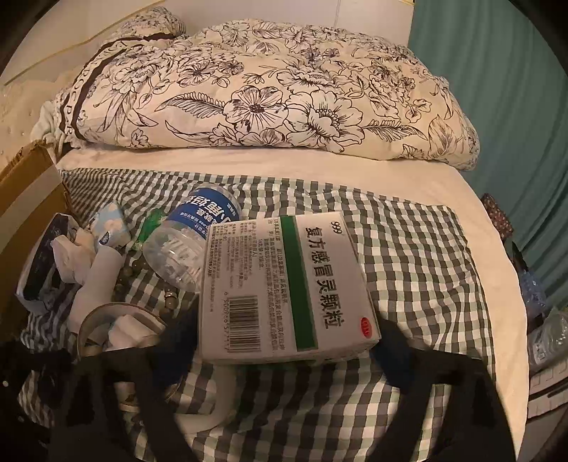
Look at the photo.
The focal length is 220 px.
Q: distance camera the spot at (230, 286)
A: 0.096 metres.
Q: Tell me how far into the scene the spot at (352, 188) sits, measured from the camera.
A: 0.269 metres.
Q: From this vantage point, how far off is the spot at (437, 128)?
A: 0.314 metres.
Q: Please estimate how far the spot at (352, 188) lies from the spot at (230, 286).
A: 0.223 metres.
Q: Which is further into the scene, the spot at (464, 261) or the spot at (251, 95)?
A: The spot at (251, 95).
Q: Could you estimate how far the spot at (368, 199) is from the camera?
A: 0.255 metres.
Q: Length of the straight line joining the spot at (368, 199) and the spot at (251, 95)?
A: 0.248 metres.
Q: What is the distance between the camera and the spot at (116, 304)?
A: 0.123 metres.
